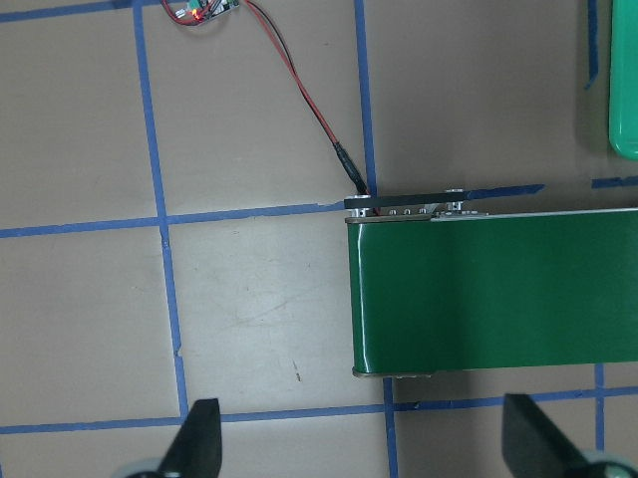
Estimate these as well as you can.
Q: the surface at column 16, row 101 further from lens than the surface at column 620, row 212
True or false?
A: true
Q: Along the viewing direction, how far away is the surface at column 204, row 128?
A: 51.0 centimetres
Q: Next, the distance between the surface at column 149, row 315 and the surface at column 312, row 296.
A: 19.1 centimetres
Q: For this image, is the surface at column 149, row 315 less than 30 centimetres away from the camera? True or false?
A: false
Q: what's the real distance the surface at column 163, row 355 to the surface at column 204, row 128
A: 26.4 centimetres
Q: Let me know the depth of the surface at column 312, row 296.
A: 52.6 centimetres
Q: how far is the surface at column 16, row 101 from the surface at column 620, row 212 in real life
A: 63.9 centimetres
